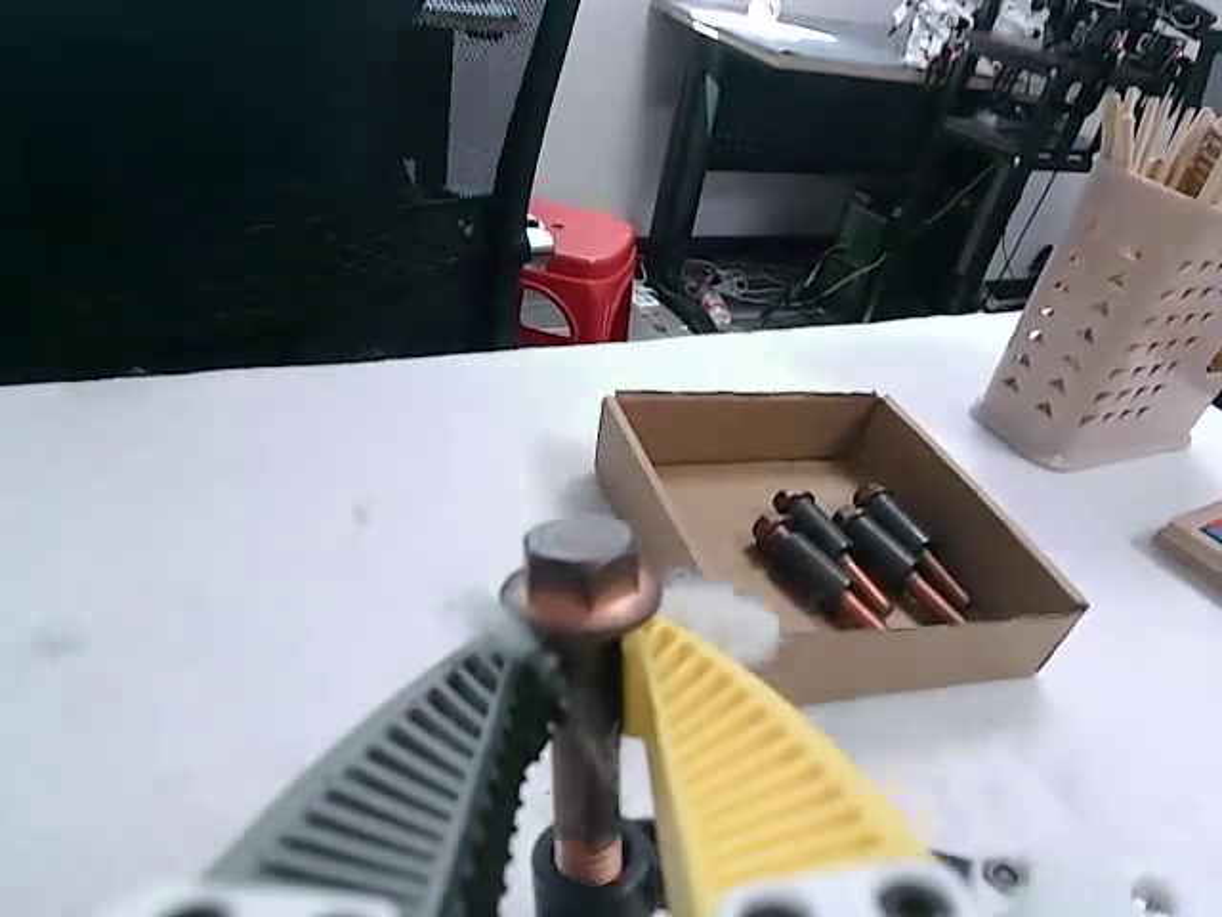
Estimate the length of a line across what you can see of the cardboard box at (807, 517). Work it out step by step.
Actual span ~ 17.5 cm
Opposite edges: (686, 394), (968, 681)
Span in pixels = sqrt((968 - 686)**2 + (681 - 394)**2) = 402 px
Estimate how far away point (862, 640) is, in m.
0.302
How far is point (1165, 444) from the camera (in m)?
0.529
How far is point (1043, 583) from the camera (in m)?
0.347
